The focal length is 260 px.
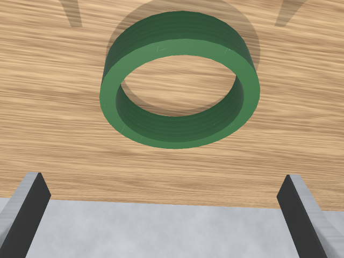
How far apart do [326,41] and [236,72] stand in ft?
0.202

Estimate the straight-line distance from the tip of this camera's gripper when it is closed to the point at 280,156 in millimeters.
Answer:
184

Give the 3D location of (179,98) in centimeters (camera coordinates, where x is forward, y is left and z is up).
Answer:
(18.4, -0.5, 2.2)

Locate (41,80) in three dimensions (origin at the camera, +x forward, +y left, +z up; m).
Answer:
(0.166, 0.083, 0.031)

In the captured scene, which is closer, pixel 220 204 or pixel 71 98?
pixel 71 98

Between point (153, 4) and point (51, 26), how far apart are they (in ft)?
0.182

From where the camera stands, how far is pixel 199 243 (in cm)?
50.2

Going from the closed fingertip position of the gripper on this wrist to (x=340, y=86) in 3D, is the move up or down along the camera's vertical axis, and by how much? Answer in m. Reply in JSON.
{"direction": "up", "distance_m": 0.053}

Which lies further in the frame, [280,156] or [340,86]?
[280,156]

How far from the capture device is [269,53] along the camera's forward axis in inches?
6.10

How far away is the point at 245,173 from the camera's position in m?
0.282

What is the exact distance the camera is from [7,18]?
0.132 meters

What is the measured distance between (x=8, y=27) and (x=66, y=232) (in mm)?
422

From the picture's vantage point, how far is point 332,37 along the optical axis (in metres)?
0.147

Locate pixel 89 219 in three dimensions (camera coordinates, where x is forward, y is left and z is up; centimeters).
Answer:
(48.8, 15.6, -17.1)

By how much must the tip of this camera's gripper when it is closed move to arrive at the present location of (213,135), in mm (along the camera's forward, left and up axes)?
(72, -32, 19)

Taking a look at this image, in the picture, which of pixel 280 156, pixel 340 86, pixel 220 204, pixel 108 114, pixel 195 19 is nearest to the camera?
pixel 195 19

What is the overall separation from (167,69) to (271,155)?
0.495 feet

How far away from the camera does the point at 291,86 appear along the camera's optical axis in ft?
0.583

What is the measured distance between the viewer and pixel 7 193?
0.305 metres

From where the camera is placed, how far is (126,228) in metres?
0.491

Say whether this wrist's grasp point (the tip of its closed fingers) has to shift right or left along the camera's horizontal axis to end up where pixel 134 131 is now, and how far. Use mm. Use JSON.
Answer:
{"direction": "left", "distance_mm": 22}

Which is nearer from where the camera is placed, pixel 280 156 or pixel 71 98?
pixel 71 98

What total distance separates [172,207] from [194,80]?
41.1 centimetres

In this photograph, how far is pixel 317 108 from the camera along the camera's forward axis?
0.197 meters

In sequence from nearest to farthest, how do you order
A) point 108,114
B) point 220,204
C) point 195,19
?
1. point 195,19
2. point 108,114
3. point 220,204
